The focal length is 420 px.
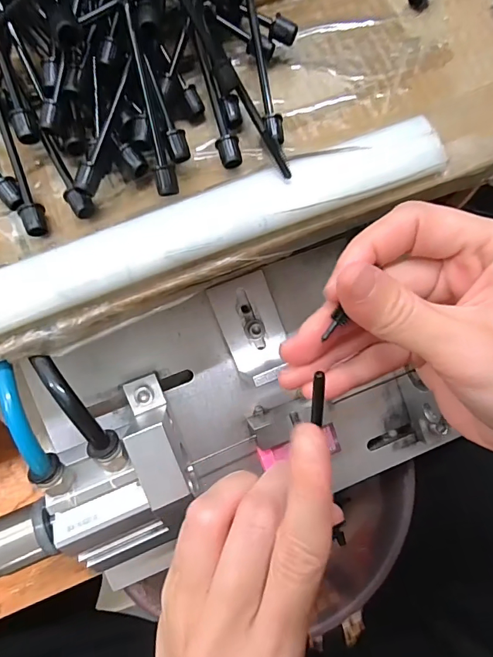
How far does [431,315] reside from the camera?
139 mm

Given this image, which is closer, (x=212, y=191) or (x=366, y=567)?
(x=212, y=191)

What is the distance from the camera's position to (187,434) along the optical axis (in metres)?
0.266

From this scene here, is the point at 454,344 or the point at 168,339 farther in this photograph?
the point at 168,339

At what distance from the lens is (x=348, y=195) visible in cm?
18.7

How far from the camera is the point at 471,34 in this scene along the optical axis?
0.723 ft

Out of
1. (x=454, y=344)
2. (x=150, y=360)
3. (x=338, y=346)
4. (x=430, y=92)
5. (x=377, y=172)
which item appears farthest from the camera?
(x=150, y=360)

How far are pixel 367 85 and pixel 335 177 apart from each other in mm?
63

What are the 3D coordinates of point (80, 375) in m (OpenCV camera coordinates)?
(-0.100, 0.029, 0.256)

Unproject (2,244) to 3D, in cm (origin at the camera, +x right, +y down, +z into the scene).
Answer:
(-11.1, -3.8, 19.6)

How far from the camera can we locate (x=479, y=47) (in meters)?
0.219

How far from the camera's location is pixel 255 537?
0.453ft

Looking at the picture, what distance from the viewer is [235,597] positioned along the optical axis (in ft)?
0.441

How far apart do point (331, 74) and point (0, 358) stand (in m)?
0.205

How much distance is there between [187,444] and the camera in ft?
0.870

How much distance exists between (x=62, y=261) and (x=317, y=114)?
0.451 ft

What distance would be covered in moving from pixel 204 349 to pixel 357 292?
0.149m

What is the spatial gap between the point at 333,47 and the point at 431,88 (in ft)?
0.175

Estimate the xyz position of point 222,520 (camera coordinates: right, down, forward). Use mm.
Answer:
(-8, 67, 145)

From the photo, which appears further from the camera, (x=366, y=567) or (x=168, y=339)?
(x=366, y=567)

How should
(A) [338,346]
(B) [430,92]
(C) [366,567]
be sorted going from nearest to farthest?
1. (A) [338,346]
2. (B) [430,92]
3. (C) [366,567]

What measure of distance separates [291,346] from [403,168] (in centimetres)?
9.8

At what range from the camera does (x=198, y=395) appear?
26.7 cm
